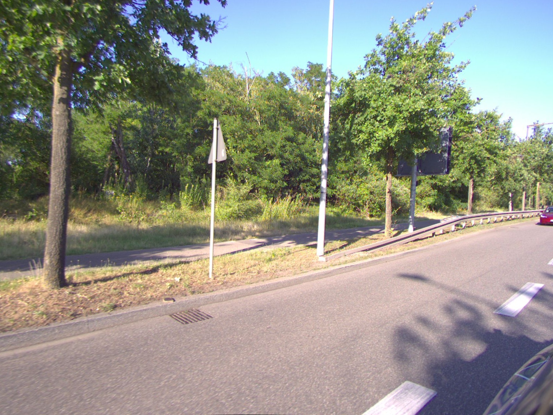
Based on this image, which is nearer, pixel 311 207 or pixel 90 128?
pixel 311 207

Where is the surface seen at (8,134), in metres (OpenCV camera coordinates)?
(-13.82, -3.64, 16.65)

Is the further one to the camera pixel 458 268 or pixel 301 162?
pixel 301 162

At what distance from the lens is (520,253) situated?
1095 centimetres

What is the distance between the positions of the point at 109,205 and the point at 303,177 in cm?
1230

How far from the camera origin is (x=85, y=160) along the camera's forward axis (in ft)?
76.9

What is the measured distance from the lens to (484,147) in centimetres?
2003

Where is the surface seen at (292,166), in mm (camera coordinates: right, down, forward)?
(944, -2435, 21156)

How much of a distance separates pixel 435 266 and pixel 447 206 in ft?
90.7

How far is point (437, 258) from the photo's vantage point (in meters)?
9.82

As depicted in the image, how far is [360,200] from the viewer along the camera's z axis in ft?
79.5

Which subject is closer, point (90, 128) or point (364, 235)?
point (364, 235)

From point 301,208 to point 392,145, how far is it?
1036 cm

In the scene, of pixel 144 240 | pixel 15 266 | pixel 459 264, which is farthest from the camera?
pixel 144 240

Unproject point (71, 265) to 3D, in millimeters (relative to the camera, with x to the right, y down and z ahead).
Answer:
(-4006, 1101, 6438)

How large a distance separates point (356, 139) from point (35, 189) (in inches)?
748

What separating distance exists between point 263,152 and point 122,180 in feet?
28.3

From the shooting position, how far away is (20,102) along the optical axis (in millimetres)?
5972

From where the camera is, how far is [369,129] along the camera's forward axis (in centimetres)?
1086

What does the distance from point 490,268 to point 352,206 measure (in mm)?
14711

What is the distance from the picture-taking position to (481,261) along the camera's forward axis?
929cm

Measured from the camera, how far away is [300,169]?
23993 millimetres

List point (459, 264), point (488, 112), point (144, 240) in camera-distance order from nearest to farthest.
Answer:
point (459, 264)
point (144, 240)
point (488, 112)
